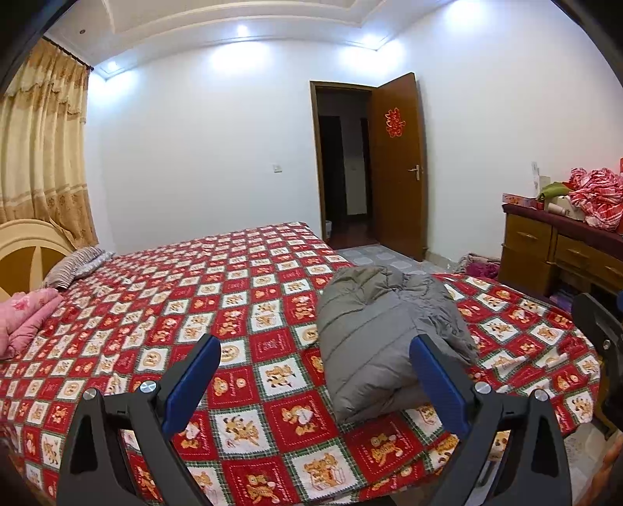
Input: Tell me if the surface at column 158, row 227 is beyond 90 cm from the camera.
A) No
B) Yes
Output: B
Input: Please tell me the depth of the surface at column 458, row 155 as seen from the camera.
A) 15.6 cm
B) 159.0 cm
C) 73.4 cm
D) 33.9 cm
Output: B
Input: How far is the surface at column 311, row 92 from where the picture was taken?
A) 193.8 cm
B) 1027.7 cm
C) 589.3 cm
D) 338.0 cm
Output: A
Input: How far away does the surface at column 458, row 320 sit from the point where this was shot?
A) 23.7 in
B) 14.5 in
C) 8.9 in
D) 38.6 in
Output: B
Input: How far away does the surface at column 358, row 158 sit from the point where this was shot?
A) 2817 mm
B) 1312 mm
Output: A
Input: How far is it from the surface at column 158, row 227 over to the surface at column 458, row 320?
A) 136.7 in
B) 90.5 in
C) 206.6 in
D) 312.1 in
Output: B
